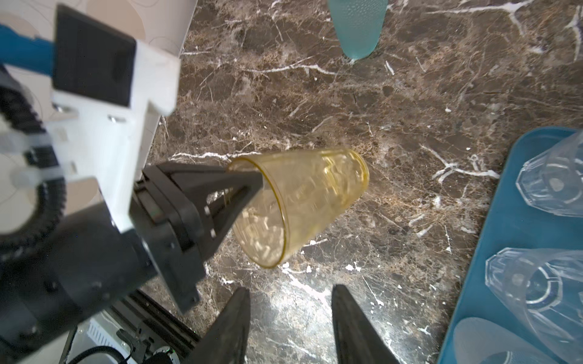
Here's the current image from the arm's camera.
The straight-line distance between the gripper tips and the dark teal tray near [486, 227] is 28.1 cm.
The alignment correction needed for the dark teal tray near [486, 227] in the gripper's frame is 23.5 cm to the right and 7.0 cm down.
